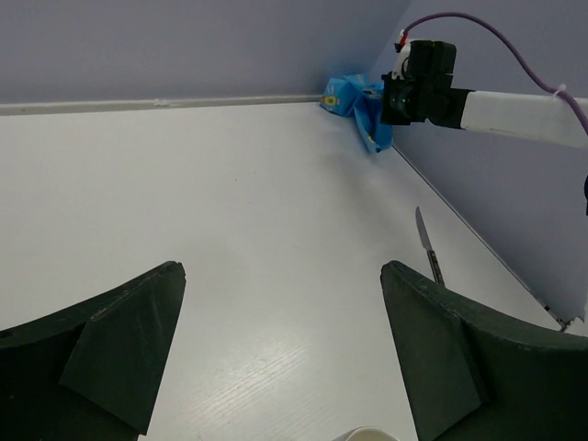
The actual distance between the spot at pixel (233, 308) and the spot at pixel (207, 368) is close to 8 cm.
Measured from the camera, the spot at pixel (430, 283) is 11 cm away.
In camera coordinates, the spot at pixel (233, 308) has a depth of 45 cm.
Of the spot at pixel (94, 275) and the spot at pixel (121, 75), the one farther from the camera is the spot at pixel (121, 75).
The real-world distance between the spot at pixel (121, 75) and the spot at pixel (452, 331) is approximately 66 cm.
